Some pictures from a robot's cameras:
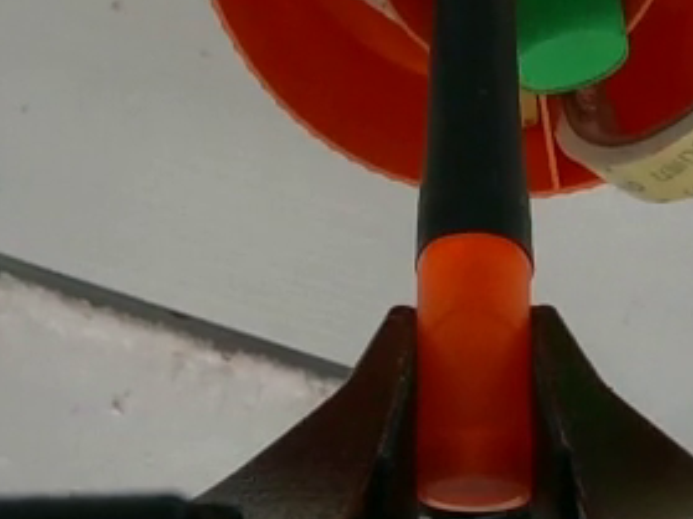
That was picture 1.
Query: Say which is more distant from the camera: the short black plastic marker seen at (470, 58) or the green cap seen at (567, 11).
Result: green cap
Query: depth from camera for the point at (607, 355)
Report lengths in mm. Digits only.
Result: 394
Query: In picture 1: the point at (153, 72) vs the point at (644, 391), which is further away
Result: point at (644, 391)
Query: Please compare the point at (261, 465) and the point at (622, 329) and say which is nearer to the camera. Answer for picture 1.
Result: point at (261, 465)
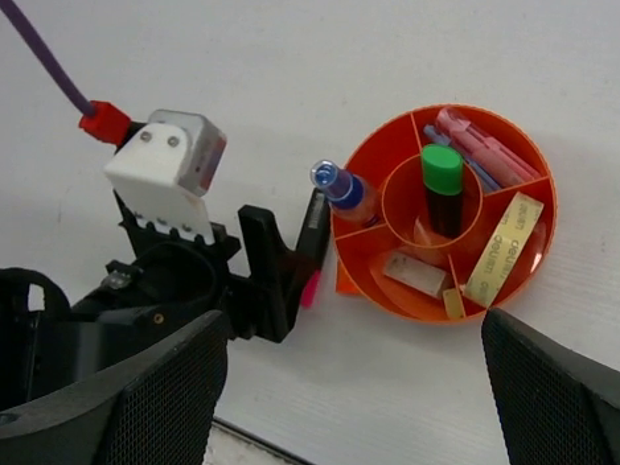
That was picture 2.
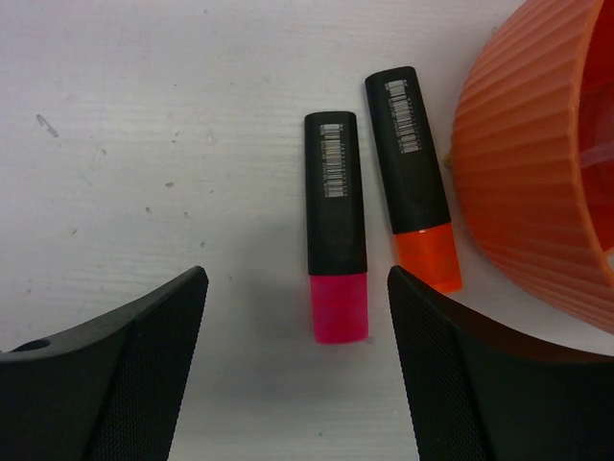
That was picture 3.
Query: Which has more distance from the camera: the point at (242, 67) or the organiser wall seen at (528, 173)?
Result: point at (242, 67)
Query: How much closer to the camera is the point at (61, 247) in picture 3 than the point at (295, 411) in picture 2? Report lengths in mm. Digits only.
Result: 266
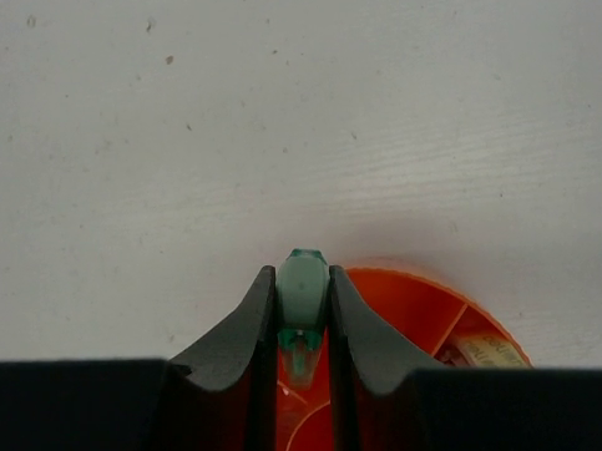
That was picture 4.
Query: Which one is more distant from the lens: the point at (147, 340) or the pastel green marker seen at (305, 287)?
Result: point at (147, 340)
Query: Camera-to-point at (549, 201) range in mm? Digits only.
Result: 279
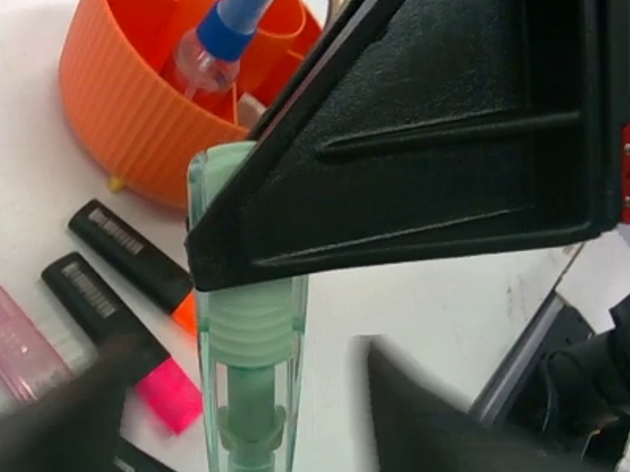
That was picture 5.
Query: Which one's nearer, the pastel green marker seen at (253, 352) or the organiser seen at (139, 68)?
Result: pastel green marker
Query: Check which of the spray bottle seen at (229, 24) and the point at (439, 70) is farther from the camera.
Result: spray bottle seen at (229, 24)
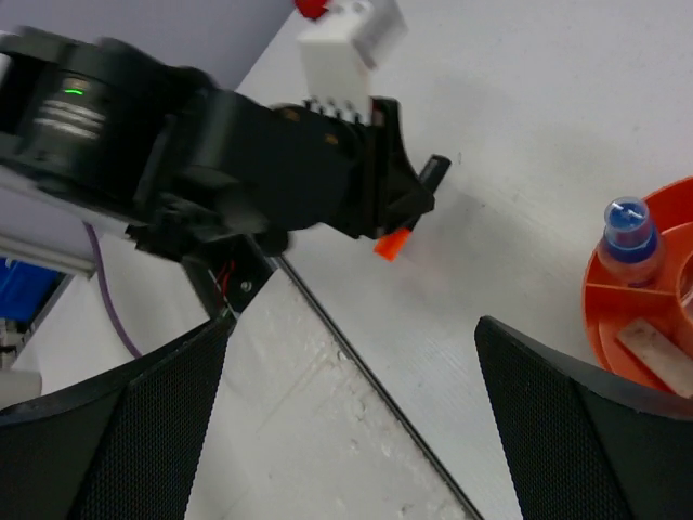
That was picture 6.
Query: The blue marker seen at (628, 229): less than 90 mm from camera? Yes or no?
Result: no
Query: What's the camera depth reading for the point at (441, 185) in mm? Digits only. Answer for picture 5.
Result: 125
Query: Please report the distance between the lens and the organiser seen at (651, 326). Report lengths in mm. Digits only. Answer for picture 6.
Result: 256
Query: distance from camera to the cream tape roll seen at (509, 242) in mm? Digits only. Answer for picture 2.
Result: 276
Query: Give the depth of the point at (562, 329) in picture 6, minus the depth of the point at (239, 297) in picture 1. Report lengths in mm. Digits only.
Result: -66
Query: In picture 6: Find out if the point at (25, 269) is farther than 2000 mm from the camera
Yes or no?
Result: no
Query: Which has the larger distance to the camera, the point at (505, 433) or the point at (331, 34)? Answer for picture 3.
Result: point at (331, 34)
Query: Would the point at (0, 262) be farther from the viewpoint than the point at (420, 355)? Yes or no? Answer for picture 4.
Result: yes
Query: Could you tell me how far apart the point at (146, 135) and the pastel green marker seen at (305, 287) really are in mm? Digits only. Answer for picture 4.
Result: 235
